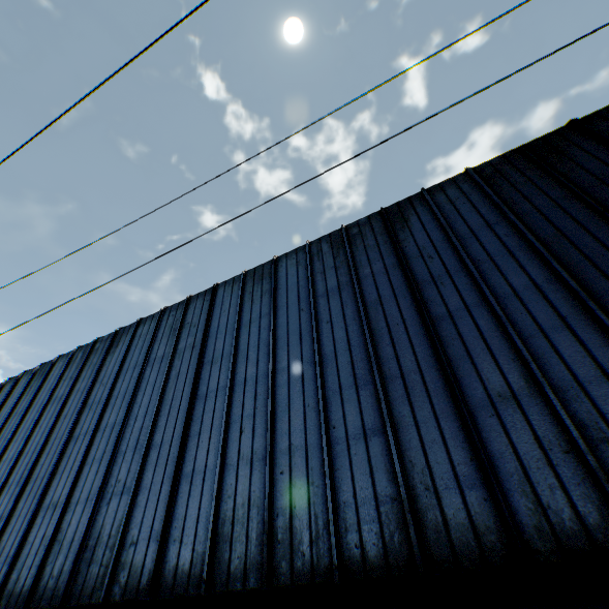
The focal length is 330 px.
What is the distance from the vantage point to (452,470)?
6.00 metres

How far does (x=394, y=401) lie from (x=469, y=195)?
664cm

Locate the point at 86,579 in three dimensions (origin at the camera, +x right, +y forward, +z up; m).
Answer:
(-5.35, 8.18, -6.73)

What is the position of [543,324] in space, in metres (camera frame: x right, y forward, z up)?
(4.77, 6.75, -0.39)

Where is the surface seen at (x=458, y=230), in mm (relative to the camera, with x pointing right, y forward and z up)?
(4280, 9268, 2081)

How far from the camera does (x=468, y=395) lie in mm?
6607

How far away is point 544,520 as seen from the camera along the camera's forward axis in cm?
510

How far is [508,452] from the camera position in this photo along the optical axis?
5787mm

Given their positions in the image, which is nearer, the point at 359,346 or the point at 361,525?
the point at 361,525

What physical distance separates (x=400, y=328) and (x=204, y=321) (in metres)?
7.52

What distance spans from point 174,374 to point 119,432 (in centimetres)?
241

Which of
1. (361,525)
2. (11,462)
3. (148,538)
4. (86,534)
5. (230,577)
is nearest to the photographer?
(361,525)

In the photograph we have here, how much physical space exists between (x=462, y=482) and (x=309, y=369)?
13.6ft

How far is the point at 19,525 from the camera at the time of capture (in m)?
10.5

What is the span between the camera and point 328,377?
8373 mm

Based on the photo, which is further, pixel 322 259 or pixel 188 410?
pixel 322 259

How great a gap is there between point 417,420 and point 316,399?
7.86 ft

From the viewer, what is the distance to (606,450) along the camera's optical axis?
524 centimetres

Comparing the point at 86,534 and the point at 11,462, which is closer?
the point at 86,534

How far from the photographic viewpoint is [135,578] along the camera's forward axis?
7.59m

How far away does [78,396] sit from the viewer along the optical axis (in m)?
13.6

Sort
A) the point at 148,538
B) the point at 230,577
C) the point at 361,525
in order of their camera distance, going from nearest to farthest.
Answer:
the point at 361,525 → the point at 230,577 → the point at 148,538

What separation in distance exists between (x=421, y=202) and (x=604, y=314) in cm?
590
